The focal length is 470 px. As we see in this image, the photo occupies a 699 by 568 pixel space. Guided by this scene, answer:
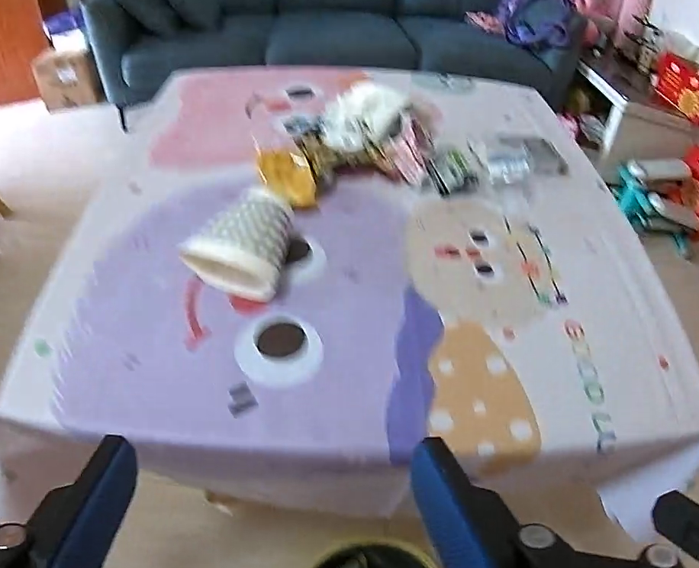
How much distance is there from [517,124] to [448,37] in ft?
4.663

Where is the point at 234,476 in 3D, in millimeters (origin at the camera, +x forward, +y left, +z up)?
(318, 82, -142)

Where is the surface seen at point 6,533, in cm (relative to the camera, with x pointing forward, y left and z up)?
(6.1, 6.3, -4.7)

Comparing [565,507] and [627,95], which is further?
[627,95]

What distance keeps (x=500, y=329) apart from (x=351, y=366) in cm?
13.4

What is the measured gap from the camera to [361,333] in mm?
370

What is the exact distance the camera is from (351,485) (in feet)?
1.098

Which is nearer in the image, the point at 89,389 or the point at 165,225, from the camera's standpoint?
the point at 89,389

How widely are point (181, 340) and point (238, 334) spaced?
4.6cm

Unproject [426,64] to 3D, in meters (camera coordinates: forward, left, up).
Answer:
(1.761, -0.342, 0.898)

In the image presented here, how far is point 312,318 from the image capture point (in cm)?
37.5

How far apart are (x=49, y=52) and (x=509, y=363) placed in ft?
9.144

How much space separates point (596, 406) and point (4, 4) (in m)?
3.125

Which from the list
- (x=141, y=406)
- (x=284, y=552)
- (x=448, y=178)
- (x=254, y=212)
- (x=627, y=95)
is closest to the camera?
(x=141, y=406)

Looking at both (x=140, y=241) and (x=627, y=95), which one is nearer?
(x=140, y=241)

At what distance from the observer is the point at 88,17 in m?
1.504

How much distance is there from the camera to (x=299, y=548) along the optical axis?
81.1 cm

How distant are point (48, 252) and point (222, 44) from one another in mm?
1072

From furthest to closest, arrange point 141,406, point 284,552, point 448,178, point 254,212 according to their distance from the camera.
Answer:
point 284,552 > point 448,178 > point 254,212 > point 141,406

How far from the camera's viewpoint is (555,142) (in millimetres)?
640

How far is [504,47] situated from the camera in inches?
70.36

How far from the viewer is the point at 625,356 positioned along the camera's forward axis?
14.72 inches

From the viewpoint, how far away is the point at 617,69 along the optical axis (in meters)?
1.880
